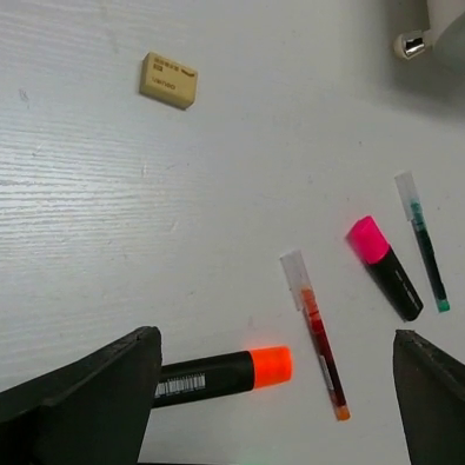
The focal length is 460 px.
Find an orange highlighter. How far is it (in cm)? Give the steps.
Pixel: (199, 379)
Edges: (217, 355), (224, 395)
Size in pixels = √((224 - 217)² + (395 - 355)²) = 41 px
Physical size ≈ 2.6 cm
Distance = focal length × physical size / size in pixels = 460 × 2.6 / 41 = 29.2 cm
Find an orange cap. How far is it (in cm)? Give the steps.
Pixel: (272, 361)
Edges: (269, 349), (273, 384)
Size in pixels = √((273 - 269)² + (384 - 349)²) = 35 px
Physical size ≈ 2.4 cm
Distance = focal length × physical size / size in pixels = 460 × 2.4 / 35 = 31.5 cm
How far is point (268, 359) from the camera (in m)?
0.32
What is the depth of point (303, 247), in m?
0.36
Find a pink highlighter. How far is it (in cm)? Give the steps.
Pixel: (366, 238)
Edges: (373, 278), (399, 261)
Size in pixels = √((399 - 373)² + (278 - 261)²) = 31 px
Physical size ≈ 2.6 cm
Distance = focal length × physical size / size in pixels = 460 × 2.6 / 31 = 38.6 cm
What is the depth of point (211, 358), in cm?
29.9
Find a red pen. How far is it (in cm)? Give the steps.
Pixel: (293, 264)
Edges: (289, 253), (346, 419)
Size in pixels = √((346 - 289)² + (419 - 253)²) = 176 px
Physical size ≈ 14.1 cm
Distance = focal length × physical size / size in pixels = 460 × 14.1 / 176 = 36.9 cm
